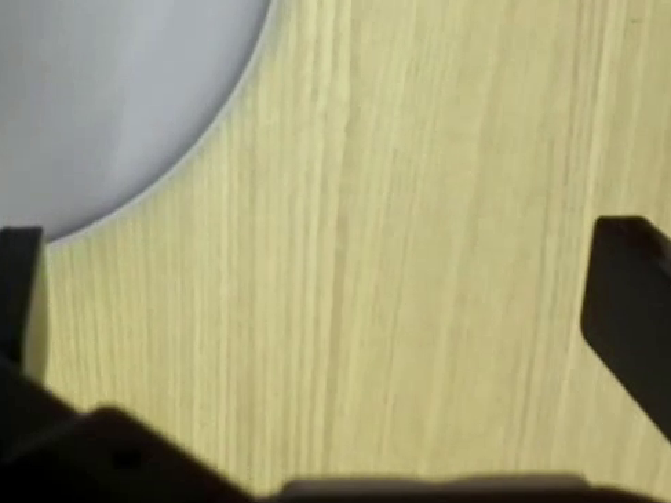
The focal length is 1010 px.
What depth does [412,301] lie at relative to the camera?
448 mm

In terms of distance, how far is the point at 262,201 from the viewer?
0.407m

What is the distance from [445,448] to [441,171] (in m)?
0.145

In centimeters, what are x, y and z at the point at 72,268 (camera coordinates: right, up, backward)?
(-10.7, -0.8, -40.4)

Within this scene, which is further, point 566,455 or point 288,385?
point 566,455

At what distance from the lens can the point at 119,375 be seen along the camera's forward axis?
0.437m

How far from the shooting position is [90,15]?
34.7 cm

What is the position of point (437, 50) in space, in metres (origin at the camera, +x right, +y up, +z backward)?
(0.037, 0.076, -0.390)

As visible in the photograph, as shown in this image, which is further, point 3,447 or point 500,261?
point 500,261

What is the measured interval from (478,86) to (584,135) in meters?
0.051

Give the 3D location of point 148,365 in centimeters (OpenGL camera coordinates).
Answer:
(-8.1, -5.0, -43.7)

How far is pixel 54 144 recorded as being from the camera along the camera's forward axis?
0.368 meters

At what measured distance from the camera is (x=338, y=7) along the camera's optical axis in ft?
1.218

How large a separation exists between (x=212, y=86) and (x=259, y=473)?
200mm

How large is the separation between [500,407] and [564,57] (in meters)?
0.168

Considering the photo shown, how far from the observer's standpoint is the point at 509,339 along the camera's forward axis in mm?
469

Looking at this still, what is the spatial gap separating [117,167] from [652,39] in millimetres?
208

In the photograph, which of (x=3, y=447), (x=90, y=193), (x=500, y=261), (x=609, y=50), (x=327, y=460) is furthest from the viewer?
(x=327, y=460)

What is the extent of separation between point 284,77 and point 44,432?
297 mm

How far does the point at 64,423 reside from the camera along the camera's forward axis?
9.8cm

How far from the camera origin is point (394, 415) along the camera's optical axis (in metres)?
0.479

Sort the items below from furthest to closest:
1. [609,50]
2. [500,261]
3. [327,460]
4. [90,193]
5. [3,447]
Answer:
[327,460]
[500,261]
[609,50]
[90,193]
[3,447]

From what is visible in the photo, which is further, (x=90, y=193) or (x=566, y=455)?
(x=566, y=455)
